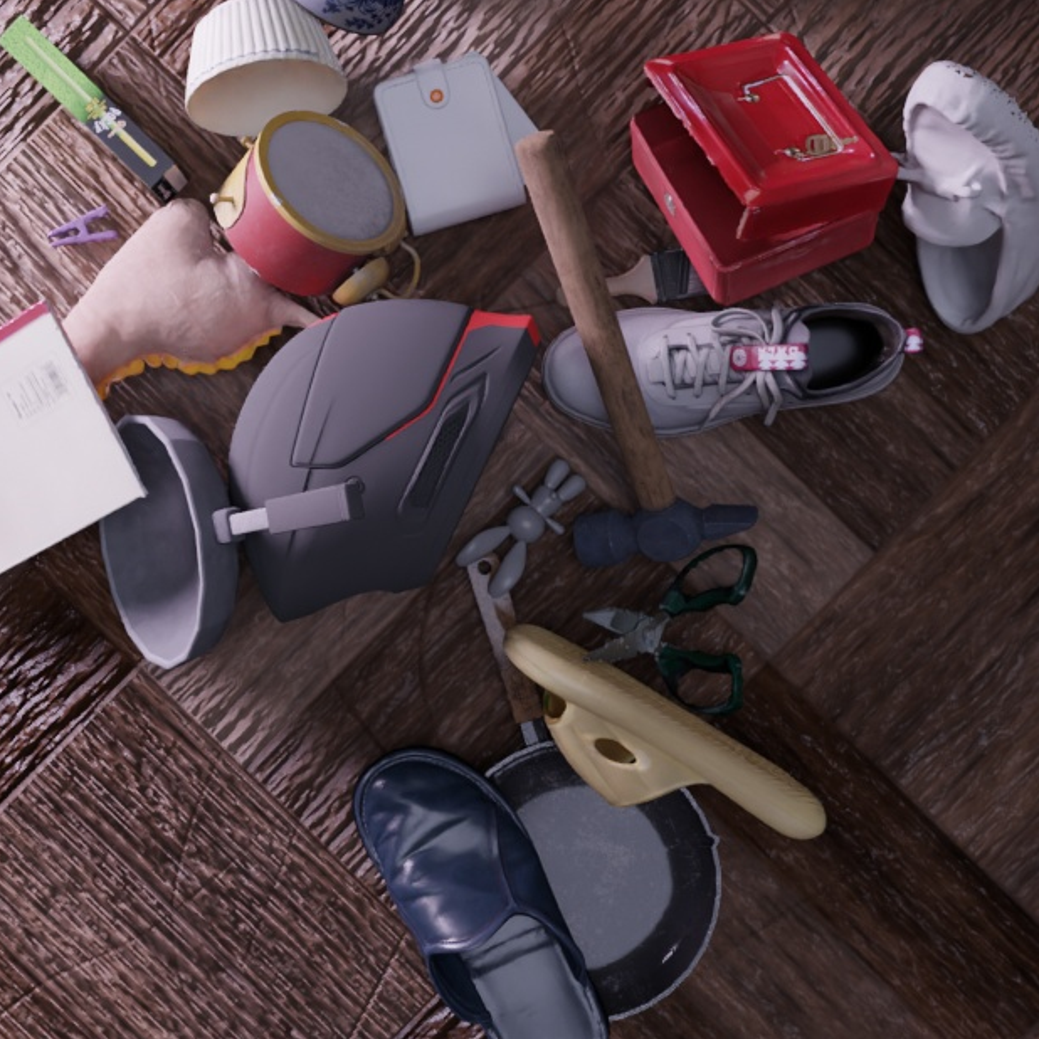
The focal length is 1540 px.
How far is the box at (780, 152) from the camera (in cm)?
107.1
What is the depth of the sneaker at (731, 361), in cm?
108.1
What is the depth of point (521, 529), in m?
1.111
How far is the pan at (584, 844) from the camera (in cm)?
113.5
